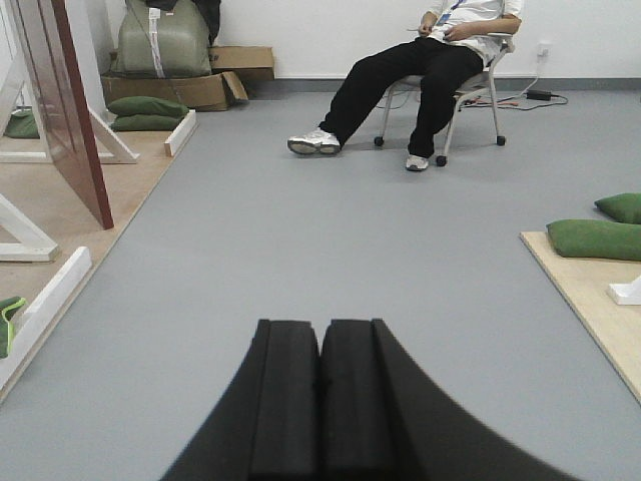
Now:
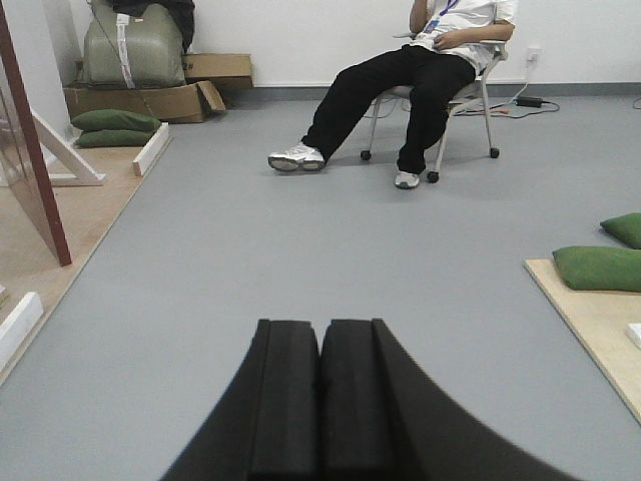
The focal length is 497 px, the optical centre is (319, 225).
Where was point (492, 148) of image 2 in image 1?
[498, 136]
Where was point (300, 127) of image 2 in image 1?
[318, 115]
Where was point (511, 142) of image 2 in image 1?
[518, 132]
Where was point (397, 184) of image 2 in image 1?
[407, 167]
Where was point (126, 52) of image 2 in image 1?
[157, 44]
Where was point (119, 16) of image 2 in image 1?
[151, 10]
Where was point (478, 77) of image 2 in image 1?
[486, 68]
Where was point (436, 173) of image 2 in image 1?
[444, 158]
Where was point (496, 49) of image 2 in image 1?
[503, 42]
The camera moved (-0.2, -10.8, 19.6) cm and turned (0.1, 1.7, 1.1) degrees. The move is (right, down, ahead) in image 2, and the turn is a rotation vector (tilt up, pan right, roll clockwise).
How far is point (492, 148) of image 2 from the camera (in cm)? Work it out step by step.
Match in image 1: (498, 136)
Lens distortion: small
With the camera's turn undone = (498, 136) rotated by (-0.1, -1.7, -1.1) degrees = (480, 135)
Parallax in y = 135 - 148 = -13 px
Pixels from centre = 135 - 225 = -90 px
Depth = (focal length * move down - pixels from centre * move ahead) / parallax = (497 * (-10.8) - (-90) * 19.6) / (-13) = (-5367.6 - (-1764)) / (-13) = -3603.6 / (-13) = 277.2 cm
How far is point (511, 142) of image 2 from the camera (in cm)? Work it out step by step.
Match in image 1: (518, 132)
Lens distortion: small
With the camera's turn undone = (518, 132) rotated by (-0.1, -1.7, -1.1) degrees = (499, 130)
Parallax in x = 499 - 511 = -12 px
Pixels from centre = 499 - 319 = 180 px
Depth = (focal length * move right - pixels from centre * move ahead) / parallax = (497 * (-0.2) - 180 * 19.6) / (-12) = (-99.4 - 3528) / (-12) = -3627.4 / (-12) = 302.3 cm
